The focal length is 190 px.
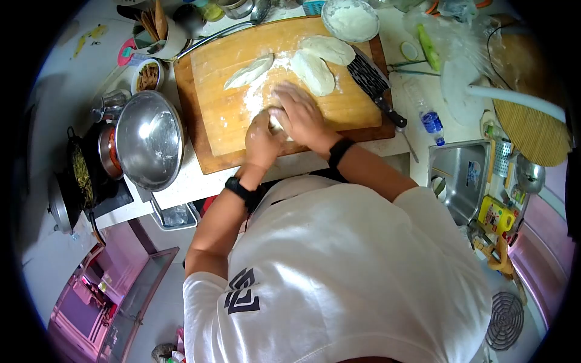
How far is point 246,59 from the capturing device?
0.352 m

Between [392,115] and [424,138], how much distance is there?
191 millimetres

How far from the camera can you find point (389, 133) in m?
0.452

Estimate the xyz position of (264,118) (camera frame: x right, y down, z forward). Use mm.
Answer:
(-65, -157, 359)

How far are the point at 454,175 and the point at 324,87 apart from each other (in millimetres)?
902

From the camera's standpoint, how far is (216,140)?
44.5 cm

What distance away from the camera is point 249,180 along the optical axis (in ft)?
1.141

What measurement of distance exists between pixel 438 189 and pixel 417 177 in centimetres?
39.1

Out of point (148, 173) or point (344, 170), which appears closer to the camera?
point (344, 170)

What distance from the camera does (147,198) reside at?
0.550 metres

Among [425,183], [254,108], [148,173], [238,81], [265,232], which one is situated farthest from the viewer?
[425,183]

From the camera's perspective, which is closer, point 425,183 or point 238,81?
point 238,81

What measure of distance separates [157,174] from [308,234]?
1.819ft

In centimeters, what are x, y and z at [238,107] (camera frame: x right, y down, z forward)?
(-14.2, -21.4, 40.8)

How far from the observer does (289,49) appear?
0.345 metres

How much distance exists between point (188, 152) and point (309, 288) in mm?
523

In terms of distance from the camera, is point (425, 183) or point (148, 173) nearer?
point (148, 173)

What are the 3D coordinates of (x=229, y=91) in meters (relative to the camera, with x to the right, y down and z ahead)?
(-0.165, -0.254, 0.386)

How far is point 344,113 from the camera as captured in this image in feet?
1.389

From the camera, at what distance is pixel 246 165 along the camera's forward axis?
1.133ft

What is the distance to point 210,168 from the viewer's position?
0.500 metres

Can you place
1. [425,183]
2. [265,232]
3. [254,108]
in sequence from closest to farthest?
[265,232]
[254,108]
[425,183]

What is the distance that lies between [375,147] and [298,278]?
0.448 meters
